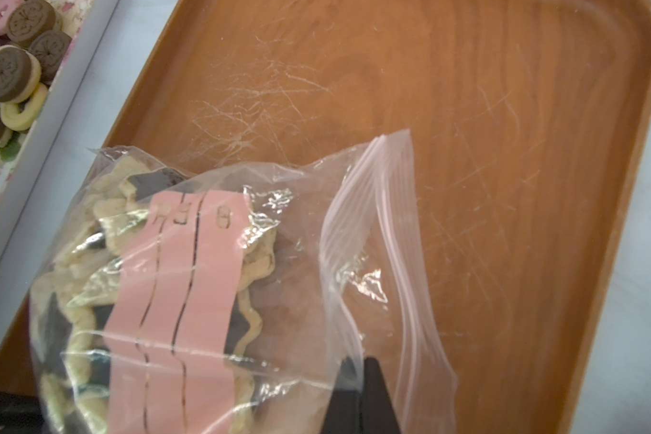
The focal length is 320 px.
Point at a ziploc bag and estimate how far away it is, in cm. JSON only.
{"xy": [212, 285], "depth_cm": 10.5}
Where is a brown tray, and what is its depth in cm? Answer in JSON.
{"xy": [333, 38], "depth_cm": 15.7}
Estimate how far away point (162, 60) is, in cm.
17.3
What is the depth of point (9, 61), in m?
0.18
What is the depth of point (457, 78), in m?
0.14
